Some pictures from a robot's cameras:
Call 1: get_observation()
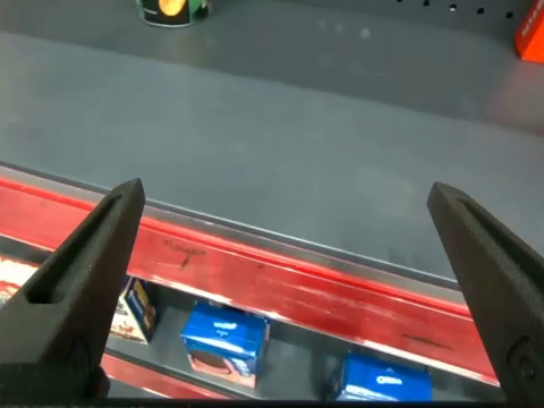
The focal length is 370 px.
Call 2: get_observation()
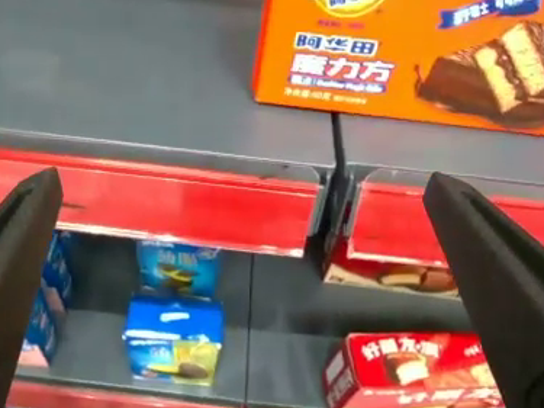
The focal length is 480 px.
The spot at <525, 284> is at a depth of 0.09 m.
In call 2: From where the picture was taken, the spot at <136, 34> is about 0.28 m away.
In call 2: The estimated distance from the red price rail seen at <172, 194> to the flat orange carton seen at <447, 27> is 0.14 m.
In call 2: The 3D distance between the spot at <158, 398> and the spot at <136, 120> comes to 0.41 m.
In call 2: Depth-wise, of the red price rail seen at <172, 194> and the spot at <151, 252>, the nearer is the red price rail seen at <172, 194>.
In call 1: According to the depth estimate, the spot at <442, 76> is 0.30 m from the camera.
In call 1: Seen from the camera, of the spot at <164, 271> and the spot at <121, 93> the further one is the spot at <121, 93>.
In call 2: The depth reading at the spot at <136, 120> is 0.23 m.
